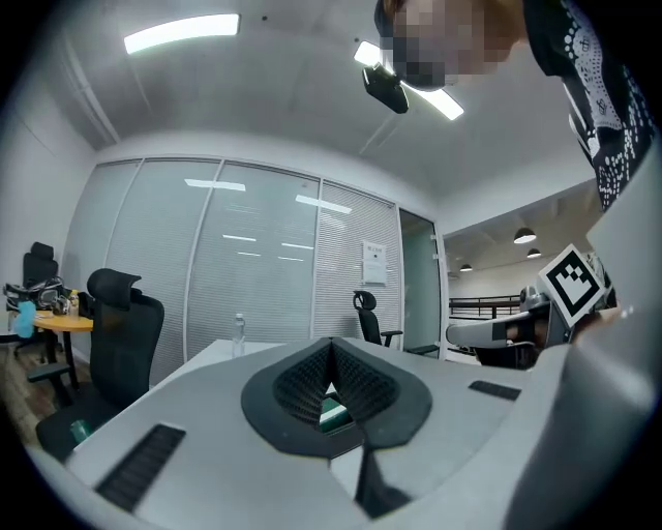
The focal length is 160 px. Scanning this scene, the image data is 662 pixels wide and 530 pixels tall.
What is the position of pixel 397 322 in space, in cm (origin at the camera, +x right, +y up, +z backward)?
(77.7, -67.5, -165.9)

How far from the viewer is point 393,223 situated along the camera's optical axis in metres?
1.910

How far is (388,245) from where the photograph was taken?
1.802 m

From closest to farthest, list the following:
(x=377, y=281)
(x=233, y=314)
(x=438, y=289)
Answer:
(x=233, y=314) → (x=377, y=281) → (x=438, y=289)

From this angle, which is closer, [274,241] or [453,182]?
[274,241]

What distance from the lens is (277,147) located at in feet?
5.067

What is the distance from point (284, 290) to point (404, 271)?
73.77 inches

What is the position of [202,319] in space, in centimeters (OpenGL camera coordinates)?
(-104.2, -45.2, -102.5)

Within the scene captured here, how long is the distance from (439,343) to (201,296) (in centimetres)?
299.0

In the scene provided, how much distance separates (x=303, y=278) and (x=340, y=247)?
49.4 cm

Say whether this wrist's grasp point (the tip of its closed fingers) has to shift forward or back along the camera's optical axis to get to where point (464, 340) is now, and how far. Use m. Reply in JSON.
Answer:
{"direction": "forward", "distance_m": 0.034}

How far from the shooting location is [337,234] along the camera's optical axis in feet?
5.216

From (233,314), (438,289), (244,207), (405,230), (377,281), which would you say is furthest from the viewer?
(405,230)

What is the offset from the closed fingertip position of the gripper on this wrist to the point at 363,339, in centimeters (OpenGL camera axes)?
(32.7, -70.3, -135.7)

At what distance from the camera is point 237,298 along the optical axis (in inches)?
45.69

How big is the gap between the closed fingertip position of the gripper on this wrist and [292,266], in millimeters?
1306

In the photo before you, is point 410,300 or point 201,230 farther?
point 410,300

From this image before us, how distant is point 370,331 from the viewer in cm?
107.6

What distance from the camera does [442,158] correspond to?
2.273 m

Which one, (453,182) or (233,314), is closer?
(233,314)

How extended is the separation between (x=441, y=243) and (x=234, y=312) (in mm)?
2929

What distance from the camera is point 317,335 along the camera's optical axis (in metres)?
1.328

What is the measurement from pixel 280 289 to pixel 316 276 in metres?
0.334

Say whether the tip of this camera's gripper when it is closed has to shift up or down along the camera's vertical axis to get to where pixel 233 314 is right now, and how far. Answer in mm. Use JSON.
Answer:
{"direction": "down", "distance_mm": 356}

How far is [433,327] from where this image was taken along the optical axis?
6.620 ft

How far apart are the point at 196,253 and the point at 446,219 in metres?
3.390

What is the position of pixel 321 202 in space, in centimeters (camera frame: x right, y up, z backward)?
(-9.6, 65.5, -159.1)
